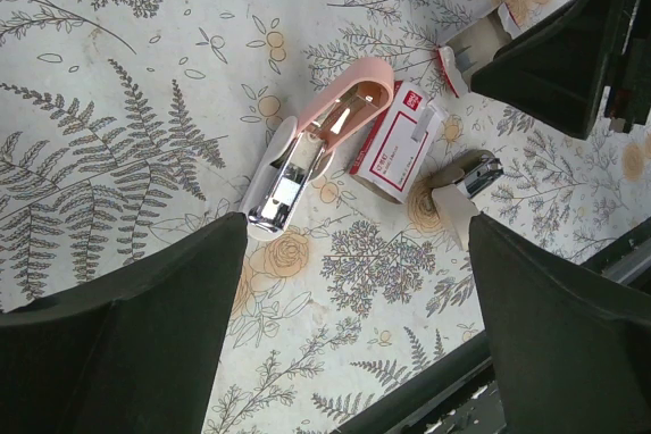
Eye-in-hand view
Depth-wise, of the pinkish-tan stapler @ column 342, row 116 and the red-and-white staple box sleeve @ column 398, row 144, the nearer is the pinkish-tan stapler.
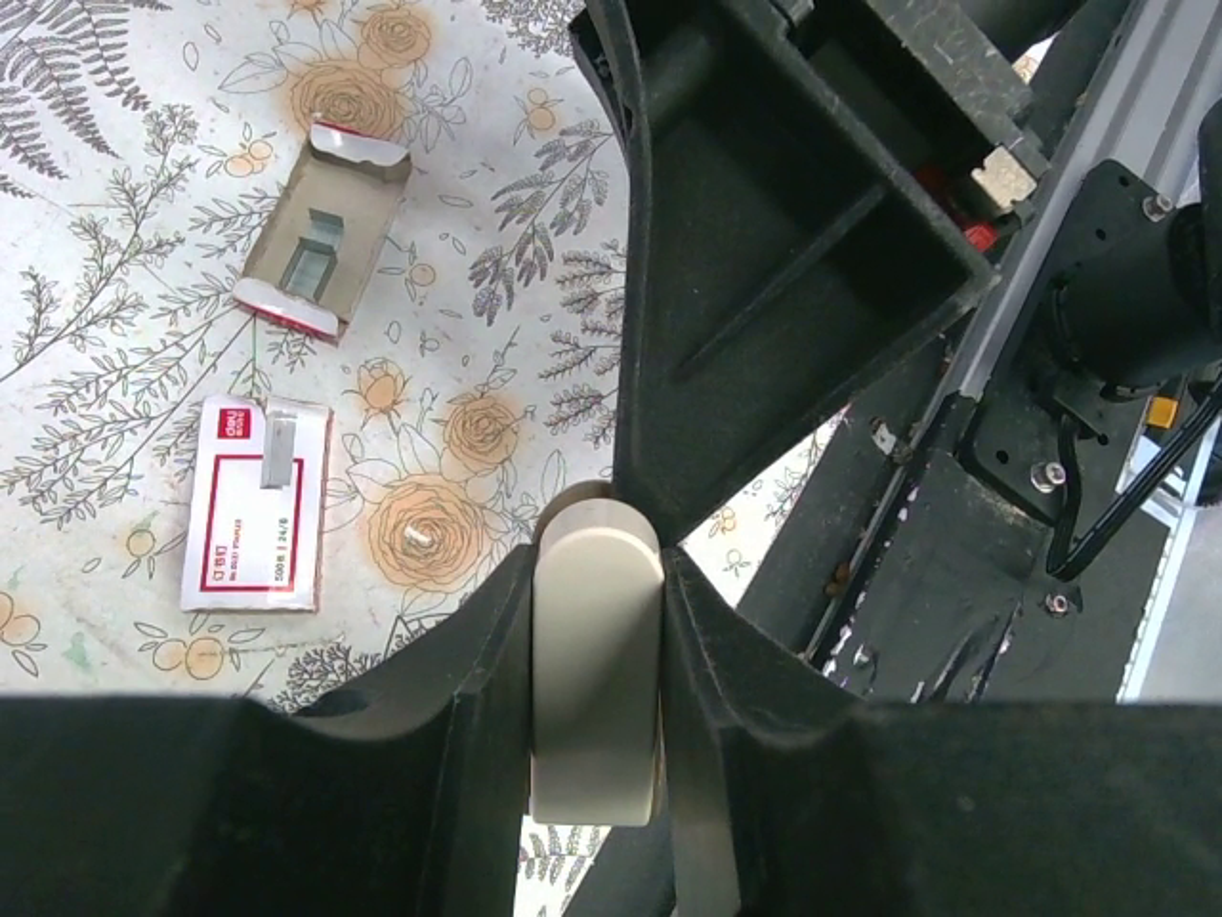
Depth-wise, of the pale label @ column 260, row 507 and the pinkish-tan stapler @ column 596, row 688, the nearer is the pinkish-tan stapler.
